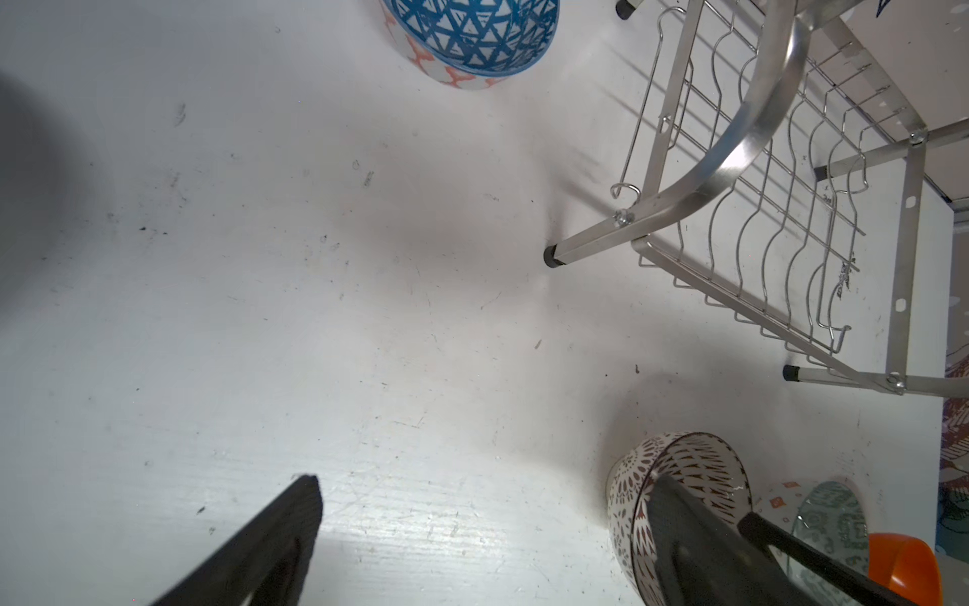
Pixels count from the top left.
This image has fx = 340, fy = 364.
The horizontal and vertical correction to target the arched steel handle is 4.8 in to the right and 4.6 in up.
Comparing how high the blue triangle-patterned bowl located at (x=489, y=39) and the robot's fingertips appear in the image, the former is higher.
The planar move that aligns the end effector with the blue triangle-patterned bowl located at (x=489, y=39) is 0.3 in to the right and 5.2 in up.
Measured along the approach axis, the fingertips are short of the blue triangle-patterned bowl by 8.9 in.
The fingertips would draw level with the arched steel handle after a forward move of 3.9 in.
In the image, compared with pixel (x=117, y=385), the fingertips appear lower.
